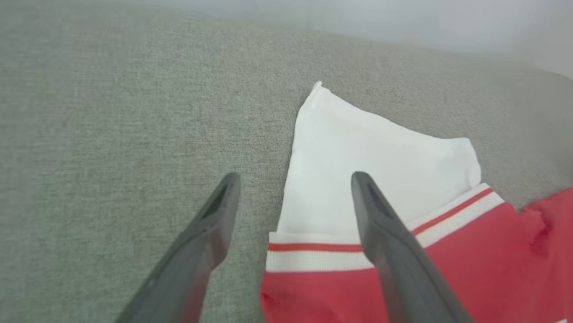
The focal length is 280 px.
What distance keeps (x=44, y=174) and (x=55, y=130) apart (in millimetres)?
25

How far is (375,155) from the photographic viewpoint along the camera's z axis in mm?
188

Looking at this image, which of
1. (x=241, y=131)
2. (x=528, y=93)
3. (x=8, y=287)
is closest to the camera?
(x=8, y=287)

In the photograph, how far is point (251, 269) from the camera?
12.8cm

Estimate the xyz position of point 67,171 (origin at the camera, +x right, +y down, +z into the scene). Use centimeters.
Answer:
(-10.1, 0.5, 12.8)

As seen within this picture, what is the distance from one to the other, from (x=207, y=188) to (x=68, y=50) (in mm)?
122

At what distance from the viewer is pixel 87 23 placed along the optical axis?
184mm

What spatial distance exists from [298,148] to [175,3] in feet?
0.95

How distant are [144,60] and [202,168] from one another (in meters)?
0.09

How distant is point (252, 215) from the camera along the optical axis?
0.14 m

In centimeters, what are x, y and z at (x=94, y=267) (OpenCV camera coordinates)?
(-7.9, 4.3, 11.2)

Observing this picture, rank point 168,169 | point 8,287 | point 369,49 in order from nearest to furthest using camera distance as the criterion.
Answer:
point 8,287
point 168,169
point 369,49

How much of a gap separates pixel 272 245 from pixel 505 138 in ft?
0.86

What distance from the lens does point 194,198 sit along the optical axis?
137 mm

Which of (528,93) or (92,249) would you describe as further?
(528,93)

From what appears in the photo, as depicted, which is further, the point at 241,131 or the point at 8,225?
the point at 241,131

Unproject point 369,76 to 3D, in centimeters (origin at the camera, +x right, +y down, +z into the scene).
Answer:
(7.3, -7.5, 24.7)

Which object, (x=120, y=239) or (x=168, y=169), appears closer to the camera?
(x=120, y=239)

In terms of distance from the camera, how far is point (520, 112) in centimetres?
30.4

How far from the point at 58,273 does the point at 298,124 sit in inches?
5.53

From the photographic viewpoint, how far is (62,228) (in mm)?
115

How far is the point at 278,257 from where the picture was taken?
5.21 inches

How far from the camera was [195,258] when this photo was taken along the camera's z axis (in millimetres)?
73
